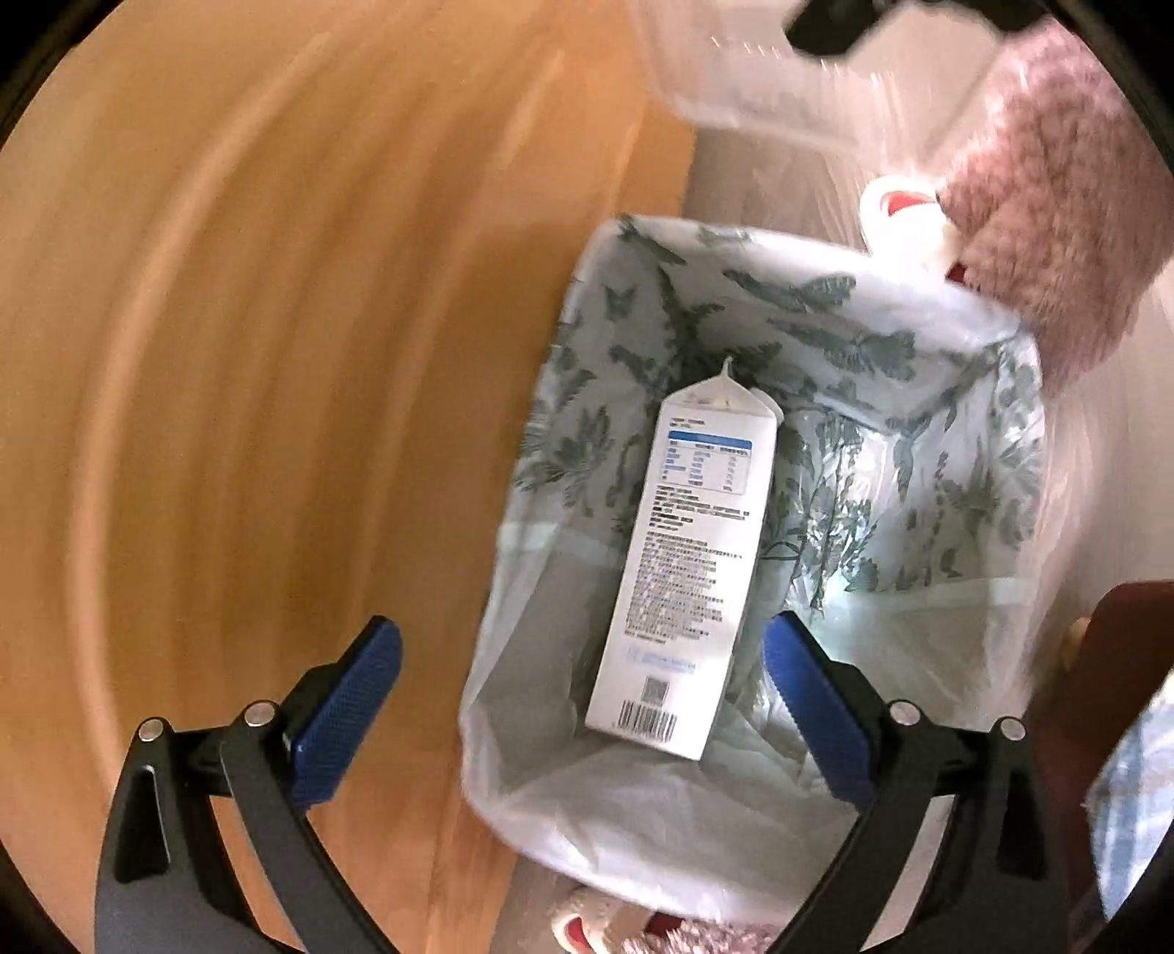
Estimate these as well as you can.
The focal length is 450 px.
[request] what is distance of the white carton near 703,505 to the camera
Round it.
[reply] 25 centimetres.
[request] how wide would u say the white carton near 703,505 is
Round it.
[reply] 7 centimetres.
